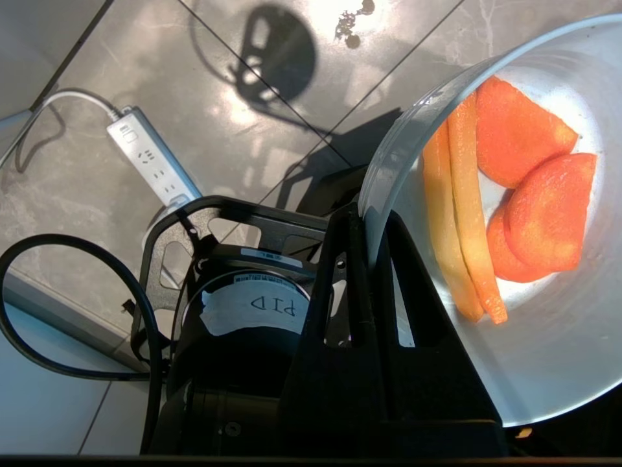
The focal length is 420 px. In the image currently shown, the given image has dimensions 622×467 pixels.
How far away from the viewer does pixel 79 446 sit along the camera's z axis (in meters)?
0.755

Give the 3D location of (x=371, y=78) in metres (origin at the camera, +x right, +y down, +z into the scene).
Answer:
(0.103, -0.260, 0.709)

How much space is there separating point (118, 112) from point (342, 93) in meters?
0.376

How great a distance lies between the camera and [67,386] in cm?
81.6

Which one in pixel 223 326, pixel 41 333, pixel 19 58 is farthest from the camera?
pixel 41 333

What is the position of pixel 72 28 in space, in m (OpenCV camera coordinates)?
(-0.302, -0.261, 0.550)

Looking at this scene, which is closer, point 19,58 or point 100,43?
point 19,58

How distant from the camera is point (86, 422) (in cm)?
79.2

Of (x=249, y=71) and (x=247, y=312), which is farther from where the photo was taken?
(x=249, y=71)

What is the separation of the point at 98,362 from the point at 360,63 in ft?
2.765

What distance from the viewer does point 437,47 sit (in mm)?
690

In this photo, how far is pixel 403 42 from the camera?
683 mm

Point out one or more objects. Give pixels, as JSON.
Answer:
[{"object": "scraps", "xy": [548, 215]}]

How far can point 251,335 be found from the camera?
23.4 cm

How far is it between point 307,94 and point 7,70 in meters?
0.413

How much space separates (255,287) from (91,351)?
2.863 feet

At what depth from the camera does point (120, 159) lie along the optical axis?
75.8 centimetres

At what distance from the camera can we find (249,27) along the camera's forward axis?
26.18 inches
